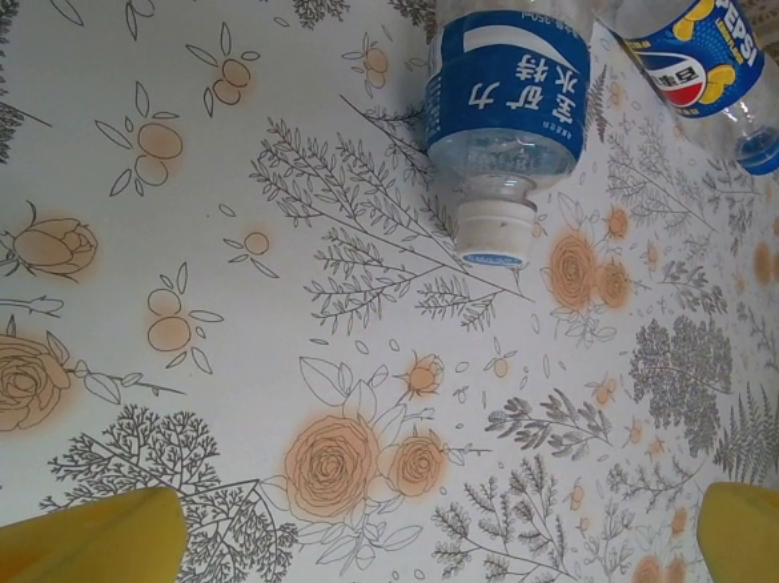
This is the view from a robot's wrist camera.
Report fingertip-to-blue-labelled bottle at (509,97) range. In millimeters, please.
148
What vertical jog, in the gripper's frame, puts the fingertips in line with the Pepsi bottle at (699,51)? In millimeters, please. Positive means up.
82
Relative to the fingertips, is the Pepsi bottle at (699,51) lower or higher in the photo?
higher
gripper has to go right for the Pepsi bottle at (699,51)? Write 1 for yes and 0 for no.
1
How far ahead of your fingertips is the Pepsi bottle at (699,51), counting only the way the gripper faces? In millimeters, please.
262
